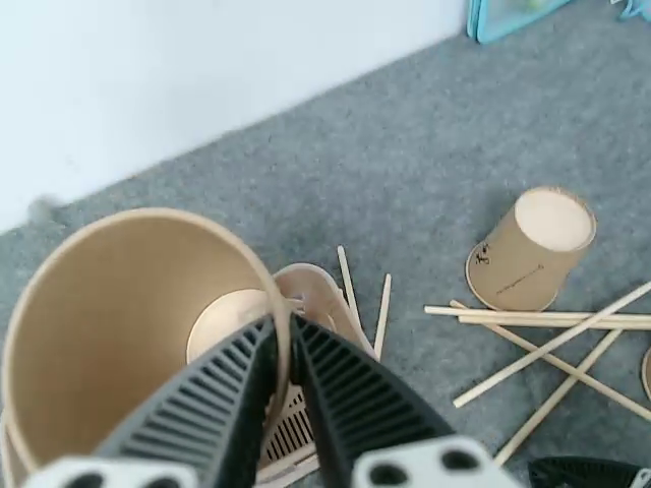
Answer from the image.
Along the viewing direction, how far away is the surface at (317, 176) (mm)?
388
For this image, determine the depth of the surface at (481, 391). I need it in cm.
31.6
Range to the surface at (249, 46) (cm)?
43.3
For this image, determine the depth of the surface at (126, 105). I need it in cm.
41.6
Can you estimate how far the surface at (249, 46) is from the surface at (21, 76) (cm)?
19.0
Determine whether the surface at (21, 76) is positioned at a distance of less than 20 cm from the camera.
No
